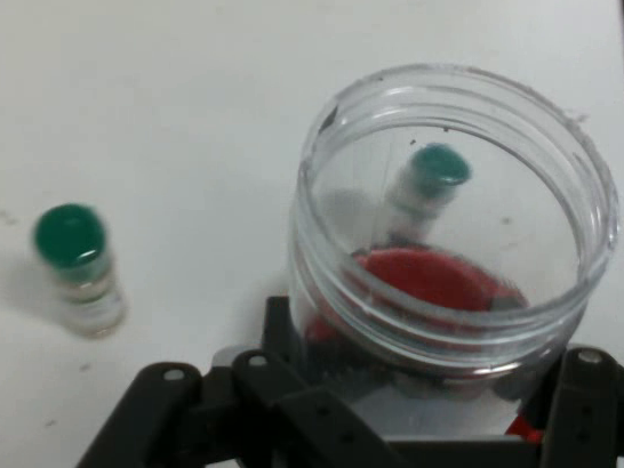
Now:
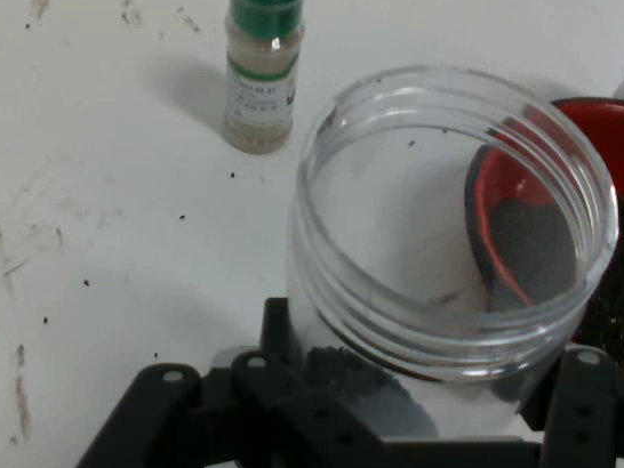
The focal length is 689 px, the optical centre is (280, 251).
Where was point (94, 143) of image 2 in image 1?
out of view
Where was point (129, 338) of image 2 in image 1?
out of view
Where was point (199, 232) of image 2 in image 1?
[66, 435]
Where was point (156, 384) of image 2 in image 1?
on the gripper
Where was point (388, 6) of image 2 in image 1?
[184, 151]
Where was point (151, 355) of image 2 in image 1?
out of view
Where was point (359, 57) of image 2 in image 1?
[170, 212]
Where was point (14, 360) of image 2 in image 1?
out of view
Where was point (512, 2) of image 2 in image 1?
[290, 119]
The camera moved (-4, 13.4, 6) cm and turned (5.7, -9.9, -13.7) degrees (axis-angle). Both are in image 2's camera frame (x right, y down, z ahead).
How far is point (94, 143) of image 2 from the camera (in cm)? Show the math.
Same point in image 1: out of view, so can't triangulate
Estimated depth ≈ 37.7 cm
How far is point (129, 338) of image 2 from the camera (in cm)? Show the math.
Same point in image 1: out of view, so can't triangulate
Estimated depth ≈ 31.9 cm
